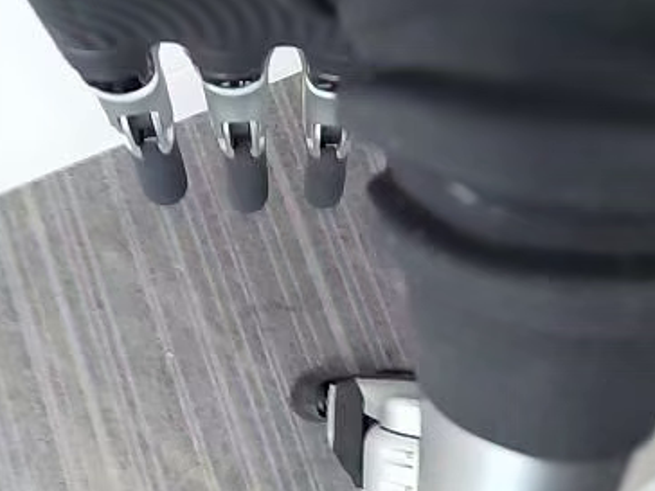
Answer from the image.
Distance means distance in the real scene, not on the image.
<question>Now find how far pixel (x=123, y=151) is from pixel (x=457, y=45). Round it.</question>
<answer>64 cm</answer>
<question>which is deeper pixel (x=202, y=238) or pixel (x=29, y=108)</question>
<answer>pixel (x=202, y=238)</answer>
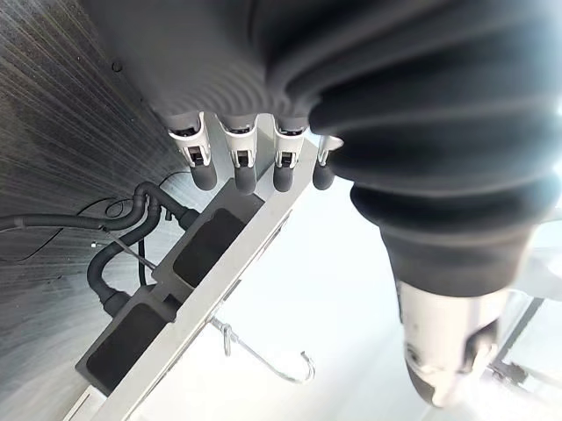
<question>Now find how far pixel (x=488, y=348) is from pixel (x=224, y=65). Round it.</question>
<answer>10 cm</answer>
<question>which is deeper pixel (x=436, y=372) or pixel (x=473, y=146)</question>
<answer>pixel (x=436, y=372)</answer>
